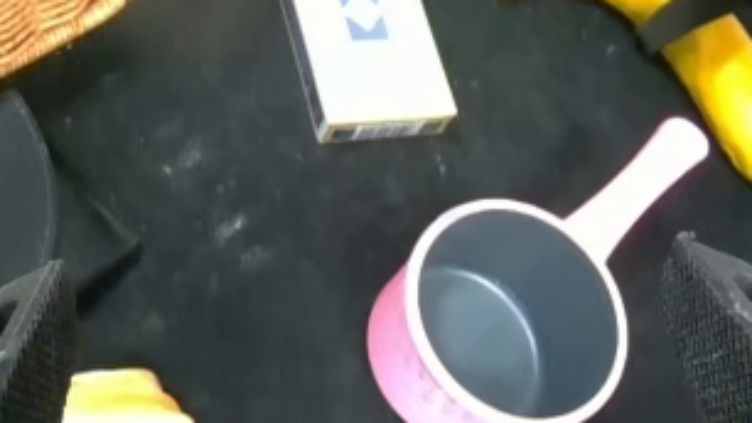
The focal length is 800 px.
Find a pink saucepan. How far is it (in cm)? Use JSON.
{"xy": [497, 323], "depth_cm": 33.6}
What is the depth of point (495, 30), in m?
0.394
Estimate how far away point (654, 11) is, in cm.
39.8
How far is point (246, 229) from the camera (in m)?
0.323
